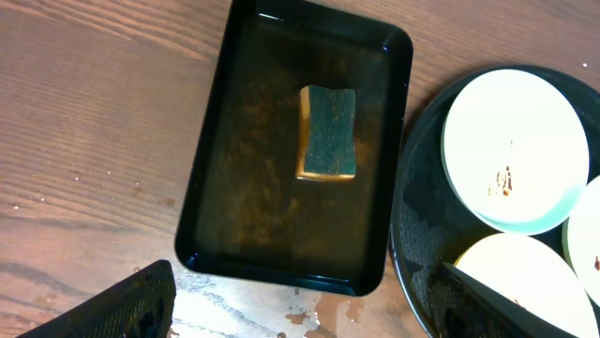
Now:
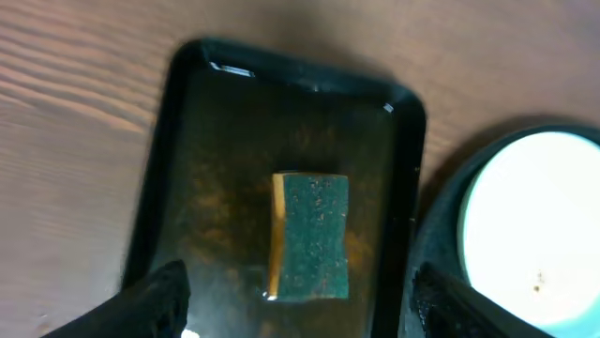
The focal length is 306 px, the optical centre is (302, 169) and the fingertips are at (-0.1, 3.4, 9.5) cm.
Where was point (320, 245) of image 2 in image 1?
[334, 137]
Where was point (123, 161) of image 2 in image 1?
[195, 80]
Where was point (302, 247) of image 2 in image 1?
[322, 138]
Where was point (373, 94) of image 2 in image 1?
[374, 36]
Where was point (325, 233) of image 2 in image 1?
[339, 128]
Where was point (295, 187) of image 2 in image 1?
[317, 95]
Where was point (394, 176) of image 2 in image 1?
[389, 97]
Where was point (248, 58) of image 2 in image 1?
[283, 6]
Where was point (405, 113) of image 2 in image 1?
[396, 45]
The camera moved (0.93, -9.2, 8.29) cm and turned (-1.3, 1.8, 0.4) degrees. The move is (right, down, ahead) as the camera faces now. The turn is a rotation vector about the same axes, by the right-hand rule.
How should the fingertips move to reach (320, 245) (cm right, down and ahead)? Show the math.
Same point in image 1: (334, 137)
Lens distortion: small
With the camera's turn undone = (334, 137) rotated by (1.3, -1.8, -0.4) degrees = (324, 130)
Shift in y = 130 − 245 = -115 px
Pixels from centre = 130 − 169 = -39 px
Depth = (focal length × move down − pixels from centre × move ahead) ÷ shift = (306 × (-9.2) − (-39) × 8.29) ÷ (-115) = (-2815.2 − (-323.31)) ÷ (-115) = -2491.89 ÷ (-115) = 21.7 cm
Right of the camera = (x − centre x) × depth ÷ focal length = (320 − 302) × 21.7 ÷ 306 = 1.3 cm
Down from the camera = (y − centre y) × depth ÷ focal length = (245 − 169) × 21.7 ÷ 306 = 5.4 cm
From the fingertips = (right, down, depth) − fingertips = (1.3, 5.4, 21.7) − (-0.1, 3.4, 9.5) = (1.4, 2.0, 12.2) cm
Between the fingers? no
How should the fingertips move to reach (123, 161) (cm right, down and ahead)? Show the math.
Same point in image 1: (195, 80)
Lens distortion: small
With the camera's turn undone = (195, 80) rotated by (1.3, -1.8, -0.4) degrees = (183, 72)
Shift in y = 72 − 161 = -89 px
Pixels from centre = 72 − 169 = -97 px
Depth = (focal length × move down − pixels from centre × move ahead) ÷ shift = (306 × (-9.2) − (-97) × 8.29) ÷ (-89) = (-2815.2 − (-804.13)) ÷ (-89) = -2011.07 ÷ (-89) = 22.6 cm
Right of the camera ≈ -13.4 cm
Down from the camera ≈ -0.7 cm
From the fingertips = (right, down, depth) − fingertips = (-13.4, -0.7, 22.6) − (-0.1, 3.4, 9.5) = (-13.3, -4.1, 13.1) cm
Between the fingers? no
